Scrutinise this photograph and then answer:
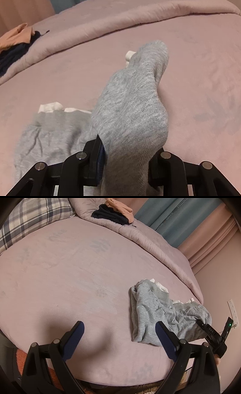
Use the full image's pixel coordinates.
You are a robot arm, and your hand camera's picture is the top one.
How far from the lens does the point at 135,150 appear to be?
7.6cm

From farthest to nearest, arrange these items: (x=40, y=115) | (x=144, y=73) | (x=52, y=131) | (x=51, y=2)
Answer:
(x=51, y=2) → (x=40, y=115) → (x=52, y=131) → (x=144, y=73)

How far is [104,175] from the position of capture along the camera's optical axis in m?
0.082

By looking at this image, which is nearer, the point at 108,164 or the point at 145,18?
the point at 108,164

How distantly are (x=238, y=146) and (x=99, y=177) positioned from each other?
23.4 centimetres

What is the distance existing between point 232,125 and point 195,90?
0.111 m

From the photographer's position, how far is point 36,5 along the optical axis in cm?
96.1

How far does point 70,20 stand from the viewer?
722 millimetres

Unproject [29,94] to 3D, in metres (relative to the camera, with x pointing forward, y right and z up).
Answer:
(0.442, -0.338, 0.012)

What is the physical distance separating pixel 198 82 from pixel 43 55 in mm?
656

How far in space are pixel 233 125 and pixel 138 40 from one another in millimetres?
394

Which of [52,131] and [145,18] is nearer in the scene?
[52,131]

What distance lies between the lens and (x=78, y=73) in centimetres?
42.5

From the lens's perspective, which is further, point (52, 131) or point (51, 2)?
point (51, 2)

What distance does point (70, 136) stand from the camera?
21.3 centimetres

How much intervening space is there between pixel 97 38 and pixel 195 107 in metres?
0.490

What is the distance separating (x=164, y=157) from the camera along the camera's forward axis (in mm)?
76

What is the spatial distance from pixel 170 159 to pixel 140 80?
57 millimetres

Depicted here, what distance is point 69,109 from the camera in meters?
0.260

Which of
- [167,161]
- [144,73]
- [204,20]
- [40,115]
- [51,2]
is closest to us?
[167,161]

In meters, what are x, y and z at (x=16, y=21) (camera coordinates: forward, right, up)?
(0.988, -1.095, 0.778)

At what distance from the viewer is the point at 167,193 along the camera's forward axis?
0.054m

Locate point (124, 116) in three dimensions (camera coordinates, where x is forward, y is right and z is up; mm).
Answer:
(89, 3, -12)
